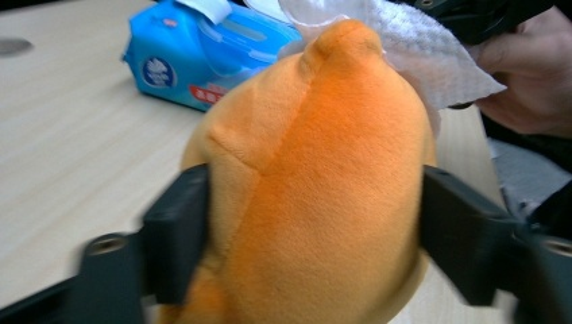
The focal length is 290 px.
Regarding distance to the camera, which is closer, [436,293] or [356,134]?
[356,134]

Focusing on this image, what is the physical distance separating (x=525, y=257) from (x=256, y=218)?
0.200 feet

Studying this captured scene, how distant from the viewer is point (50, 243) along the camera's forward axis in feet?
0.538

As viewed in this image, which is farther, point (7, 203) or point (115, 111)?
point (115, 111)

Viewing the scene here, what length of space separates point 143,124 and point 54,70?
13.1 centimetres

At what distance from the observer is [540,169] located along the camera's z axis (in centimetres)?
145.0

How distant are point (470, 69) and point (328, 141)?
82mm

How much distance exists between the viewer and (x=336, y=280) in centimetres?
7.1

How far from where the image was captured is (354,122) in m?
0.078

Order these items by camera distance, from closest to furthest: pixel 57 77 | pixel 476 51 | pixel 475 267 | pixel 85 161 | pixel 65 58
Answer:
pixel 475 267
pixel 476 51
pixel 85 161
pixel 57 77
pixel 65 58

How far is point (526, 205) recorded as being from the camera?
1.242m

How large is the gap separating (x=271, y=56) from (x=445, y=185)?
0.210 metres

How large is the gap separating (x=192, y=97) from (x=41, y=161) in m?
0.120

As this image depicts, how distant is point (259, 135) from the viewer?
8.2 cm

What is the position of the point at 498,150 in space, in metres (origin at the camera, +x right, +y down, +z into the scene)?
(1.110, -0.061, 1.519)

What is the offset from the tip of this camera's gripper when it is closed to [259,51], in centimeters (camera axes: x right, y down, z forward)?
(-3.3, -10.4, 14.2)

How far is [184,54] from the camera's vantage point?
0.242 m

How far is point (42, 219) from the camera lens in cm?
17.4

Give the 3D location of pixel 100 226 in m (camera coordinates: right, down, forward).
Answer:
(-0.113, 0.039, 0.177)

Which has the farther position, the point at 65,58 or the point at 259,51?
the point at 65,58

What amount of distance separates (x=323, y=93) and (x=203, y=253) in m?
0.055

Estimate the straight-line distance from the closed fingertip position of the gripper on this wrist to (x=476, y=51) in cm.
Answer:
10.9

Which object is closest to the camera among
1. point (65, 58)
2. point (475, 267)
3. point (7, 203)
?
point (475, 267)

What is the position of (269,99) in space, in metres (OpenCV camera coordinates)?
(-0.005, -0.018, 0.084)

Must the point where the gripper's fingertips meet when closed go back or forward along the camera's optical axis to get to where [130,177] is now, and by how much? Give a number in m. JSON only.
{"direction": "forward", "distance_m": 0.094}

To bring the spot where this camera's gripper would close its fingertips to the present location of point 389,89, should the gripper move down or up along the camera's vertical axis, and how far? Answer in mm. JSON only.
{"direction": "up", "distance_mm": 28}

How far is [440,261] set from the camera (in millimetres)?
80
